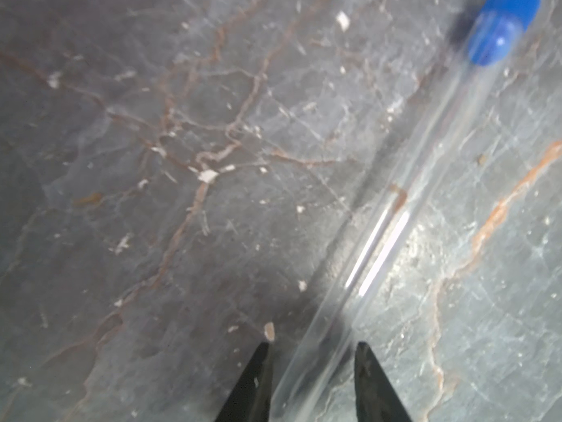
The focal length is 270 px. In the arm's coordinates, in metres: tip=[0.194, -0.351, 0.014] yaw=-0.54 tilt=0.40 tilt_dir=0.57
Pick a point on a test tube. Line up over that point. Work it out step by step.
Test tube: at (402, 204)
Spot straight below the gripper: (308, 351)
Gap right in the picture ≈ 0.034 m
Gap up in the picture ≈ 0.050 m
Picture right, in the arm's axes = (cos(yaw), sin(yaw)) = (cos(-0.54), sin(-0.54)) = (0.858, -0.514)
Picture up, in the arm's axes = (-sin(yaw), cos(yaw)) = (0.514, 0.858)
Move = gap right × picture right + gap up × picture up = 0.034 × (0.858, -0.514) + 0.050 × (0.514, 0.858) = (0.055, 0.025) m
New position = tip + move = (0.194, -0.351) + (0.055, 0.025) = (0.249, -0.326) m
Length of the move = √(0.055² + 0.025²) = 0.060 m
Lined up to begin with (within 0.02 m)? 0.060 ≥ 0.02, so no
